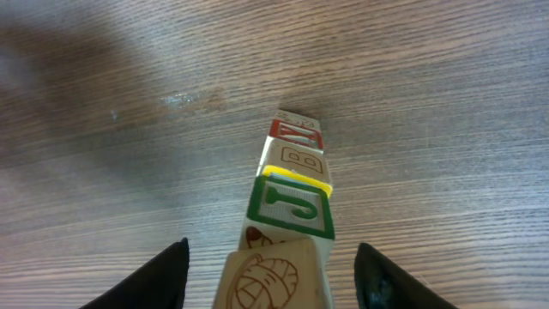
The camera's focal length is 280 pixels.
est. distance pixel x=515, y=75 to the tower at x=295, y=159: 6.2in
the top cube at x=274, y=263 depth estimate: 2.7in
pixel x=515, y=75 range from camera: 6.8in
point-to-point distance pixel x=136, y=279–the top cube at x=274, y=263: 1.3in
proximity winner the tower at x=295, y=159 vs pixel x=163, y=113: the tower at x=295, y=159
